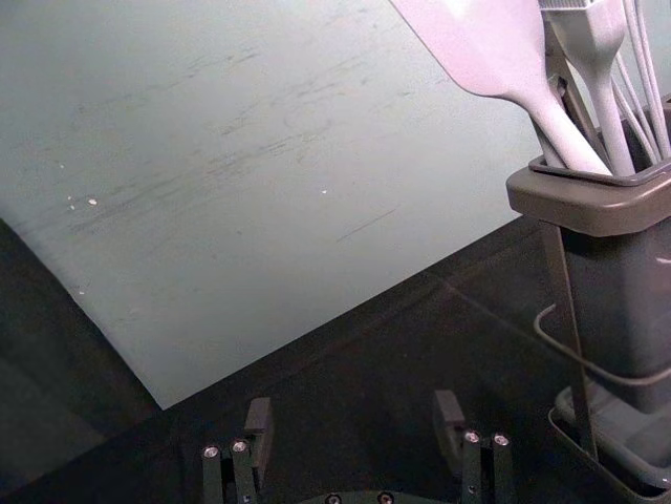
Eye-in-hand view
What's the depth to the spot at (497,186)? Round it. approx. 81 cm
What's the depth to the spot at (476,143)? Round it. approx. 77 cm
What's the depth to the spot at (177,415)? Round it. approx. 39 cm
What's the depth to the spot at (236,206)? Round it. approx. 66 cm
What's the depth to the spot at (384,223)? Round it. approx. 75 cm
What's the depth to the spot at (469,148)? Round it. approx. 77 cm
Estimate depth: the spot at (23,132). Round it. approx. 54 cm
